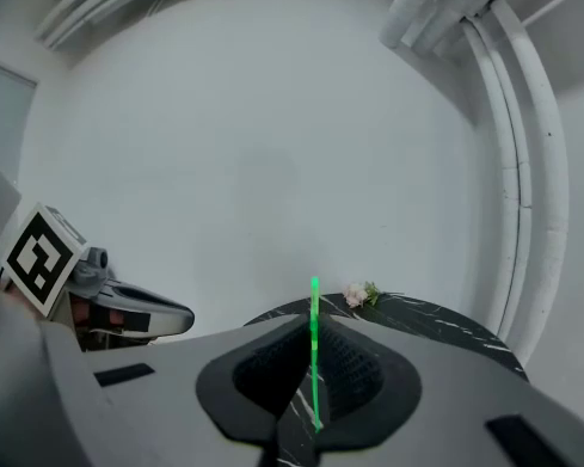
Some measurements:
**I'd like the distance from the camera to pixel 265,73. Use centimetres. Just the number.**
68.3

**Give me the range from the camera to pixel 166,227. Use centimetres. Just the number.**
79.4

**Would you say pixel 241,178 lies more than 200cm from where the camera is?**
Nope

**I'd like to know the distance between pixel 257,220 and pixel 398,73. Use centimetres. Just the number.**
105.5

